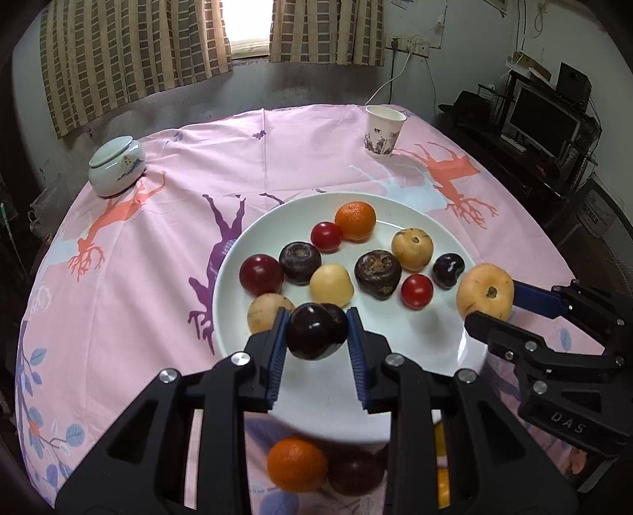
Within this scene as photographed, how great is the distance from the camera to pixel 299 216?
0.874 ft

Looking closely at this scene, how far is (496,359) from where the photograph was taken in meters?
0.18

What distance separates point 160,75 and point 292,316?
0.96 meters

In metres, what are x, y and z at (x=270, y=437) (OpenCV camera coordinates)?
(-0.036, 0.144, 0.146)

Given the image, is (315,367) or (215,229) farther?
(215,229)

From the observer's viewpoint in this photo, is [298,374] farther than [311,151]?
No

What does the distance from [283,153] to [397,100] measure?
0.94 meters

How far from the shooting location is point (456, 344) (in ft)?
0.61

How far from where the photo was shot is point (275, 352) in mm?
86

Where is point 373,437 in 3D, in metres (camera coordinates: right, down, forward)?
(0.038, 0.123, 0.124)

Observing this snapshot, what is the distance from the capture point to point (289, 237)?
0.26 metres

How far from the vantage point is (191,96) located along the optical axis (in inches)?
30.78

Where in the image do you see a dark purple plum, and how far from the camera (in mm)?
(317,331), 104 mm

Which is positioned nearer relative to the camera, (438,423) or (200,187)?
(438,423)

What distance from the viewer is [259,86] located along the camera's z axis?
841 millimetres

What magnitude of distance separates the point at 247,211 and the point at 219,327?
0.551 feet

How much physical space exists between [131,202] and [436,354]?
48.3 centimetres

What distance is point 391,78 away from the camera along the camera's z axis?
894mm
